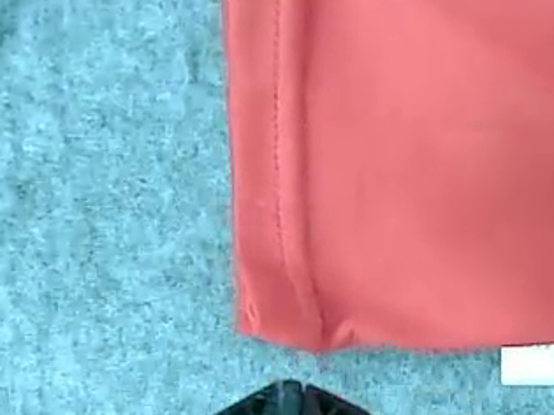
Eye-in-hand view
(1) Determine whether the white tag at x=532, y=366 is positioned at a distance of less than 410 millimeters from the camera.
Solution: yep
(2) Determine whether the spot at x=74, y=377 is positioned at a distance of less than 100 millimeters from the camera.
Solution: nope
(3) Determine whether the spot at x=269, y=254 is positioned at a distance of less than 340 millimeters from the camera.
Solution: yep
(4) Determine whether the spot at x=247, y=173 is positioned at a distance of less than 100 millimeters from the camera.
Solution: nope
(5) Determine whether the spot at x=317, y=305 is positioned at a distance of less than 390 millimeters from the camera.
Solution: yep
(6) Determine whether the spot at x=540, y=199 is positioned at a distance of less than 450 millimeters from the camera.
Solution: yep
